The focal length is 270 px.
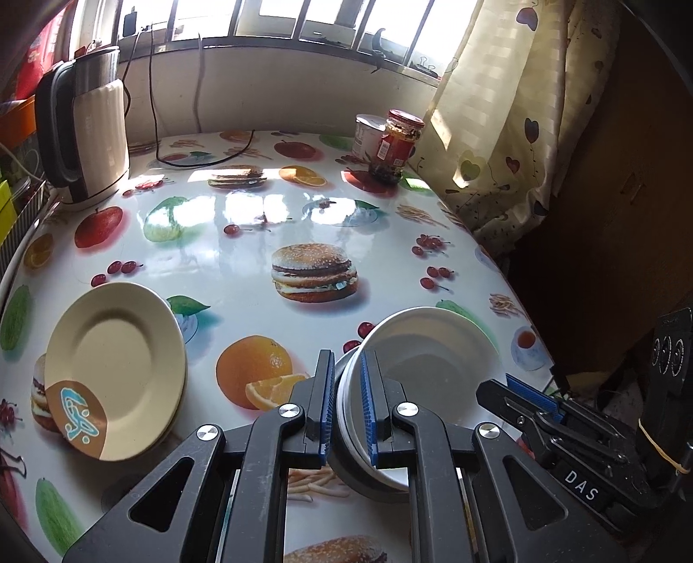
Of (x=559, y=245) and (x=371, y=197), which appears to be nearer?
(x=371, y=197)

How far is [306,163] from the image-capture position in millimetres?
436

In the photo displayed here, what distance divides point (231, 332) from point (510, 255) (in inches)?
39.23

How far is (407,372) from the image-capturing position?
0.15 meters

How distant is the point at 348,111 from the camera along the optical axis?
54.4 centimetres

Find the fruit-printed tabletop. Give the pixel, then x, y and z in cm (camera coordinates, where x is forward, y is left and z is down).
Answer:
[243, 260], at (26.8, 10.8, -3.2)

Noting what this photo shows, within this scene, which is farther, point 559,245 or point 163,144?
point 559,245

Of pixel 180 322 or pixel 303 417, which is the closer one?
pixel 303 417

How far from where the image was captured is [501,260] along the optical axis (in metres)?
0.77

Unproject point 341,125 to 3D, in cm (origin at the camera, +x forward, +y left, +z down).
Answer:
(56.8, 0.9, -40.9)

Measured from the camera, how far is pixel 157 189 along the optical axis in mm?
301

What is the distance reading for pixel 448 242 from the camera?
39.4cm

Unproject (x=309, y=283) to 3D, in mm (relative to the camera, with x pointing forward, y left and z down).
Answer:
(273, 36, -8)

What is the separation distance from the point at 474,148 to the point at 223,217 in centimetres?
54.0

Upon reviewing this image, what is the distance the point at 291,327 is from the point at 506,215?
61.1 cm

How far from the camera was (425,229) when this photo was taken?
0.40 m

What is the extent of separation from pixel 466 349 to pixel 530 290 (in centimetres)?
91.2

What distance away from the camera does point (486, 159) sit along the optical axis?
1.627 ft
